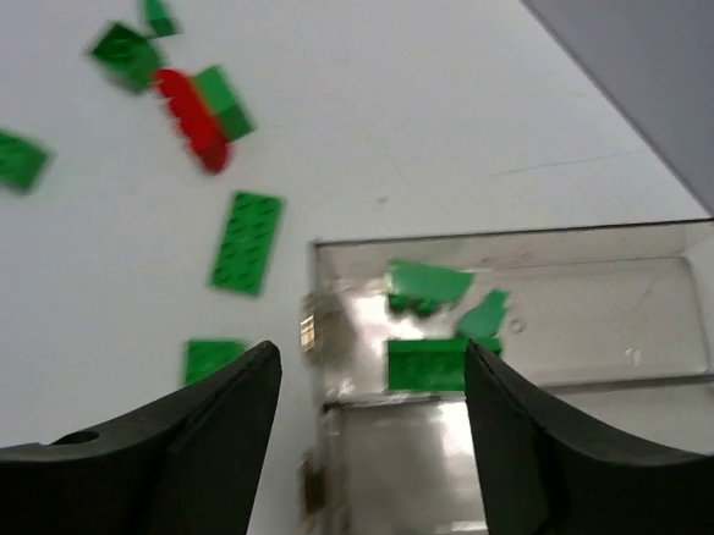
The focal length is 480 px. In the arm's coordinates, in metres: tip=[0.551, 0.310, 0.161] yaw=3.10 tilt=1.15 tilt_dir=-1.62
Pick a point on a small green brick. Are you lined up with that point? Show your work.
Small green brick: at (124, 51)
Where the gripper would land if lowered vertically: (375, 388)
Error right in the image ~ -0.168 m
Error up in the image ~ 0.213 m
Image right, in the arm's axes = (cos(yaw), sin(yaw)) = (cos(3.10), sin(3.10)) = (-0.999, 0.042)
Image up, in the arm's axes = (-sin(yaw), cos(yaw)) = (-0.042, -0.999)
Move = error right * image right + error up * image up = -0.168 * (-0.999, 0.042) + 0.213 * (-0.042, -0.999) = (0.159, -0.220) m
New position = tip + move = (0.551, 0.310) + (0.159, -0.220) = (0.710, 0.090) m
Distance to move = sqrt(0.159**2 + (-0.220)**2) = 0.271 m
Lined up (within 0.02 m)? 0.271 >= 0.02, so no
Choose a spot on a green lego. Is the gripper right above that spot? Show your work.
Green lego: at (251, 225)
Where the gripper would land if lowered vertically: (375, 388)
Error right in the image ~ -0.077 m
Error up in the image ~ 0.097 m
Image right, in the arm's axes = (cos(yaw), sin(yaw)) = (cos(3.10), sin(3.10)) = (-0.999, 0.042)
Image up, in the arm's axes = (-sin(yaw), cos(yaw)) = (-0.042, -0.999)
Move = error right * image right + error up * image up = -0.077 * (-0.999, 0.042) + 0.097 * (-0.042, -0.999) = (0.073, -0.100) m
New position = tip + move = (0.551, 0.310) + (0.073, -0.100) = (0.624, 0.210) m
Distance to move = sqrt(0.073**2 + (-0.100)**2) = 0.124 m
Lined up (within 0.02 m)? 0.124 >= 0.02, so no
